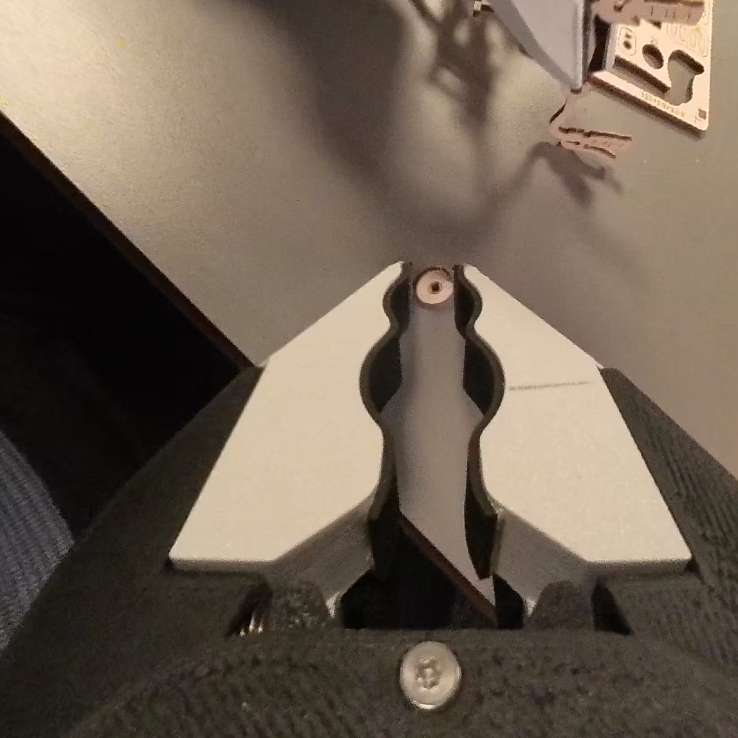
<question>Can you tell how far the surface at column 191, row 446 is from the camera in centimeters?</question>
<answer>8.6</answer>
<question>Does the surface at column 83, row 363 appear closer to the camera than the surface at column 338, row 321 in this picture?</question>
<answer>No</answer>
<question>what is distance of the surface at column 644, row 0 to the camera
(in centimeters)</question>
<answer>11.1</answer>
<question>Depth check: which is nearer the camera, the surface at column 331, row 222 or the surface at column 681, row 545?</question>
<answer>surface at column 681, row 545</answer>
<question>How far away from the viewer does the surface at column 66, row 119 sit in centimeters?</question>
<answer>13.4</answer>
